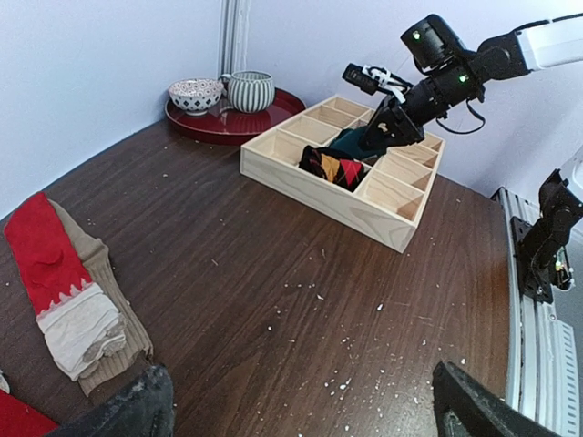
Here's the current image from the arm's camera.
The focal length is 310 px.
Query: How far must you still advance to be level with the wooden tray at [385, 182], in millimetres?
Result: That'd be 358 millimetres.
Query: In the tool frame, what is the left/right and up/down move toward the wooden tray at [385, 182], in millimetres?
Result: Shift 118 millimetres to the right and 36 millimetres down.
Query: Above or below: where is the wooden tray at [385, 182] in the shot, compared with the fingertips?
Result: The wooden tray at [385, 182] appears above the fingertips in the shot.
